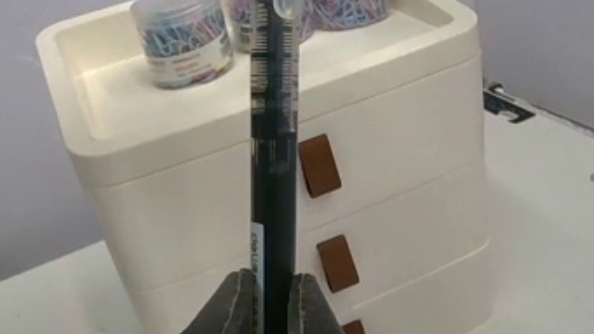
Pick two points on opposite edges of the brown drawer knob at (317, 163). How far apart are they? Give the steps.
Physical size ≈ 3.5 cm
Edge pixels: (311, 140), (326, 193)
Size in the image = √((326 - 311)² + (193 - 140)²) = 55 px
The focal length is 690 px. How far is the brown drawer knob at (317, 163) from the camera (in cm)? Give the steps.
Depth = focal length · physical size / size in the image = 690 · 3.5 / 55 = 43.9 cm
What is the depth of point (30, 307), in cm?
69.7
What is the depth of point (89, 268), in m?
0.73
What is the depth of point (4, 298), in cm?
71.8
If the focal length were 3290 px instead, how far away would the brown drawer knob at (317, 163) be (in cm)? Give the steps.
Depth = focal length · physical size / size in the image = 3290 · 3.5 / 55 = 209.4 cm
